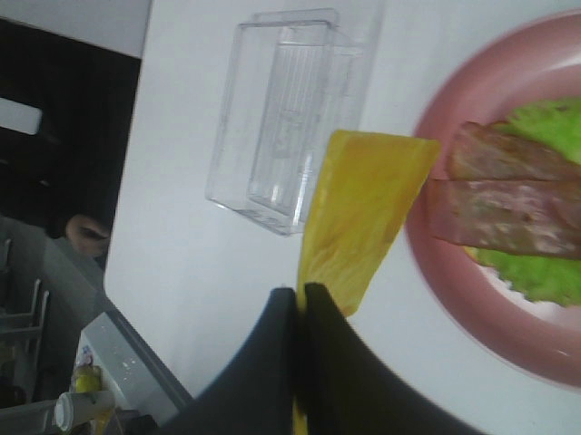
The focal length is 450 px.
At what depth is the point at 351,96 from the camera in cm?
40.8

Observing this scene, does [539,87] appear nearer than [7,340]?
Yes

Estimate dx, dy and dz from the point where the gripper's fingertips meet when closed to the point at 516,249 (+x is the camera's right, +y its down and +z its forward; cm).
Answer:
(13.0, -0.3, 14.3)

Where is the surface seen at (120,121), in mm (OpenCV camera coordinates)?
(-389, -180, 1041)

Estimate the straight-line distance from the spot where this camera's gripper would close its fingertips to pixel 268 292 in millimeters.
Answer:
353

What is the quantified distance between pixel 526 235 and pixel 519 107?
0.091 metres

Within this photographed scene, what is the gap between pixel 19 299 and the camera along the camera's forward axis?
3.226 meters

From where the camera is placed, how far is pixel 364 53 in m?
0.402

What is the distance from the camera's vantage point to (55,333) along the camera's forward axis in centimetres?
271.0

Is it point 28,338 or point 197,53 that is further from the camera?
point 28,338

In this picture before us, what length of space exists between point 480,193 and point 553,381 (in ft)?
0.367

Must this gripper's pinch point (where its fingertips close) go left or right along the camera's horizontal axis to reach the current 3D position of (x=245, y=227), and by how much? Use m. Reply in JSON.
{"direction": "left", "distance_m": 0.050}

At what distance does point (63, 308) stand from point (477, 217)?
2.833 metres

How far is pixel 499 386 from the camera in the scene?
30.0 cm

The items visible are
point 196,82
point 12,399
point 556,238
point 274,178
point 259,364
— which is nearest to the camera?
point 259,364

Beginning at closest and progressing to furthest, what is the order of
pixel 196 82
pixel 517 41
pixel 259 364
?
pixel 259 364
pixel 517 41
pixel 196 82

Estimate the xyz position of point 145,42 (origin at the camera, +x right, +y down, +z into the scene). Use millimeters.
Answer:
(-225, -246, 708)

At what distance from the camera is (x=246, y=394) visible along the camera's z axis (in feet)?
0.234

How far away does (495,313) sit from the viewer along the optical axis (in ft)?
0.960

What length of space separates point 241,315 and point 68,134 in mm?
805

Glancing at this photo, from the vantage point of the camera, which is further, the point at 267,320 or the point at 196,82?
the point at 196,82

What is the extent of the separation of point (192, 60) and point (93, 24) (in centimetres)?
17.0

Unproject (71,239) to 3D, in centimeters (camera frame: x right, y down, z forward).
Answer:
(-52.8, 9.4, 110.2)

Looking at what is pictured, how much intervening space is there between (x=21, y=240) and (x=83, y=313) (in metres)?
1.226

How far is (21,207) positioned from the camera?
1055 mm

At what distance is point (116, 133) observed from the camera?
106.8 centimetres

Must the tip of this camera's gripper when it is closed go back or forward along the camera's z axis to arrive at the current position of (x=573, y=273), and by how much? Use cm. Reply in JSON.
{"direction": "forward", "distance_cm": 13.2}
